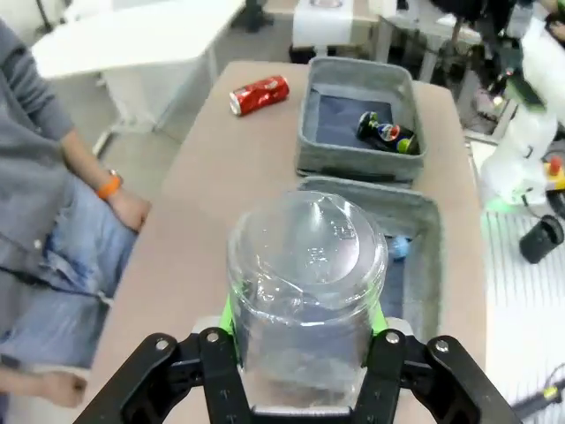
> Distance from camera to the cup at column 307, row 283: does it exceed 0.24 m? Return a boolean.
False
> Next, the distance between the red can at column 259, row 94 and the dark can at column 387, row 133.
0.285 m.
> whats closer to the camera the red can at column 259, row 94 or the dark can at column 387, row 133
The dark can.
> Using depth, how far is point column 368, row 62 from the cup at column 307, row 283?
0.670 m.
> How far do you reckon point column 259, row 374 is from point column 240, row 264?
0.047 m.
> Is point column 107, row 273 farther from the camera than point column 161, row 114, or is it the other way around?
Point column 161, row 114.
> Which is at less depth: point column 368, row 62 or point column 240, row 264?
Point column 240, row 264.
